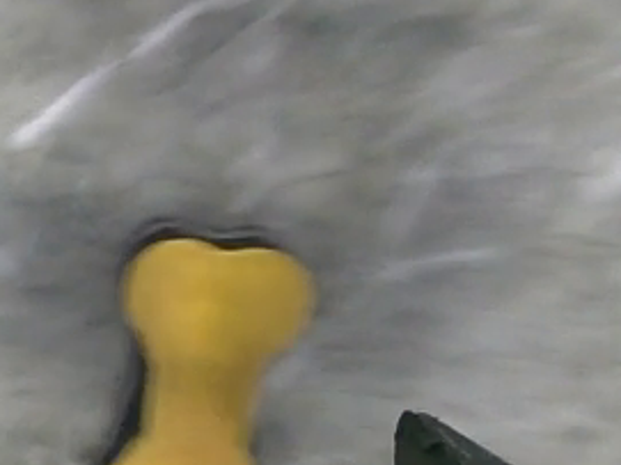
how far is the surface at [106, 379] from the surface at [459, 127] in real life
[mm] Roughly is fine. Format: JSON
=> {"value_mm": 94}
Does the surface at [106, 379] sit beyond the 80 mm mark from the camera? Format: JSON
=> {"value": true}
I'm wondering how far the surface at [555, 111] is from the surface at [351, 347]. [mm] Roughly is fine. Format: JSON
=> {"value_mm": 67}
